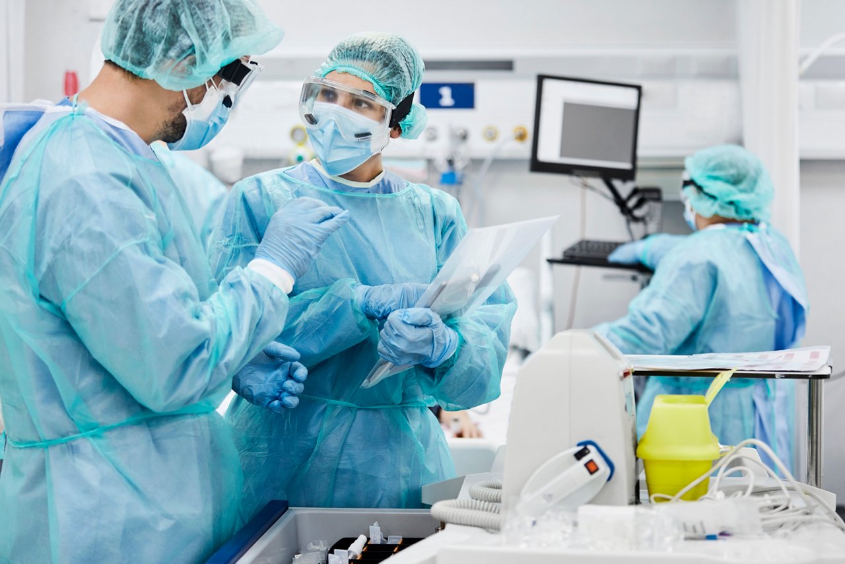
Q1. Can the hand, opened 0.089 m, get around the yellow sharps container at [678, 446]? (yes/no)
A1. No

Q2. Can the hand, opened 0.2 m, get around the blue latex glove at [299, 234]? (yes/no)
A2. Yes

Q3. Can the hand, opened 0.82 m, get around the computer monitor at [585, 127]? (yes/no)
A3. Yes

